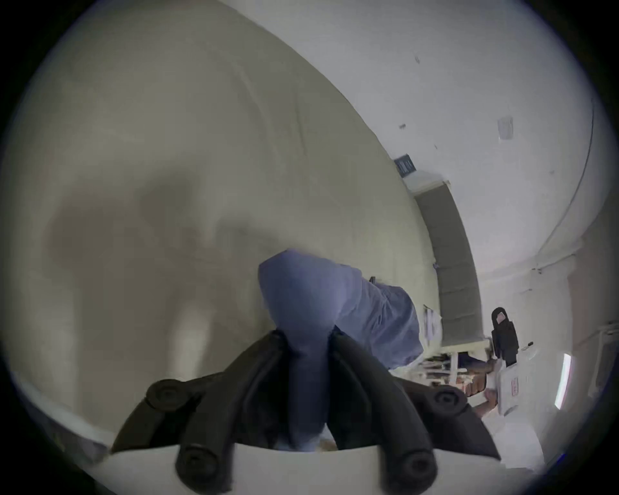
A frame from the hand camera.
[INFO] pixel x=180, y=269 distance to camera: 0.114 m
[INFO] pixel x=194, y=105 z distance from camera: 0.137 m
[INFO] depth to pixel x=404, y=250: 0.564 m
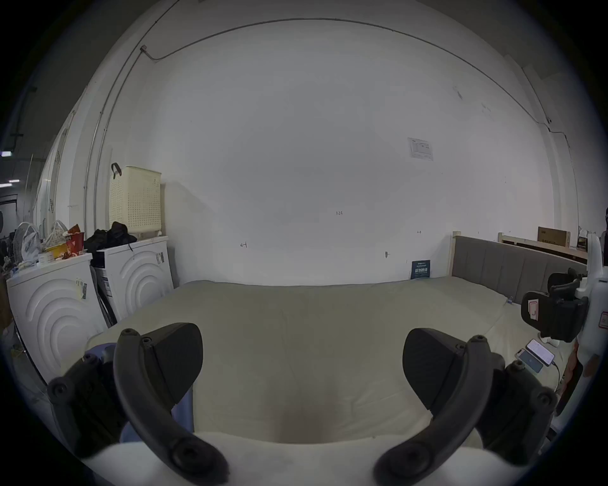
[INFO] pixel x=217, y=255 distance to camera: 1.179 m
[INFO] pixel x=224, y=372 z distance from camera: 0.394 m
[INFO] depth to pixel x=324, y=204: 1.118 m
